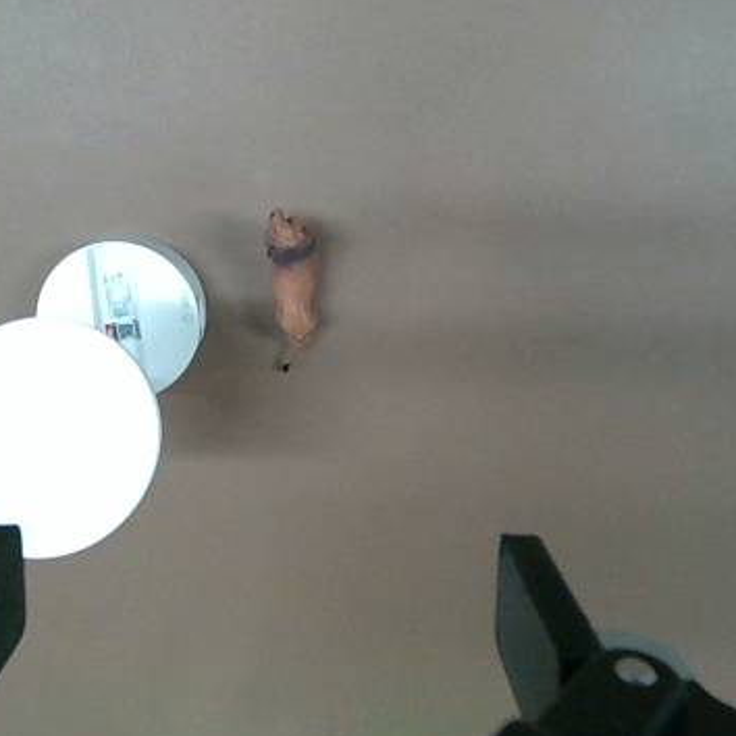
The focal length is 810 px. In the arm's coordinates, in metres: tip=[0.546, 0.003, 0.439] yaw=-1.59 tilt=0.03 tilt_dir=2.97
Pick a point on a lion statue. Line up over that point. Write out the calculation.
Lion statue: pixel (296, 290)
Spot straight below the gripper: (300, 296)
Error right in the picture ≈ -0.003 m
Error up in the picture ≈ 0.006 m
Picture right, in the arm's axes = (cos(yaw), sin(yaw)) = (cos(-1.59), sin(-1.59)) = (-0.019, -1.000)
Picture up, in the arm's axes = (-sin(yaw), cos(yaw)) = (1.000, -0.019)
Move = error right · picture right + error up · picture up = -0.003 · (-0.019, -1.000) + 0.006 · (1.000, -0.019) = (0.006, 0.003) m
Target = tip + move = (0.546, 0.003) + (0.006, 0.003) = (0.552, 0.006) m
Length of the move = √(0.006² + 0.003²) = 0.007 m
Lined up before moving (within 0.02 m)? 0.007 < 0.02, so yes
